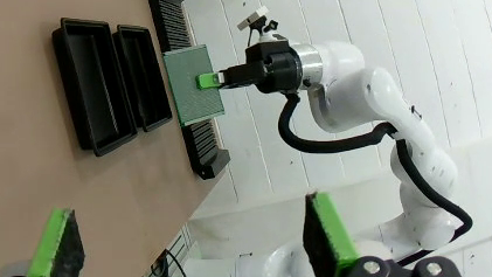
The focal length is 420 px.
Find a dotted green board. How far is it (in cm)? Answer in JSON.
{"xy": [196, 104], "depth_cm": 66.5}
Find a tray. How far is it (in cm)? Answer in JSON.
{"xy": [82, 78], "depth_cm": 59.8}
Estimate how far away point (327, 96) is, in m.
0.74
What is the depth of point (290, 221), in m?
2.06
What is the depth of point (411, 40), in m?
1.92
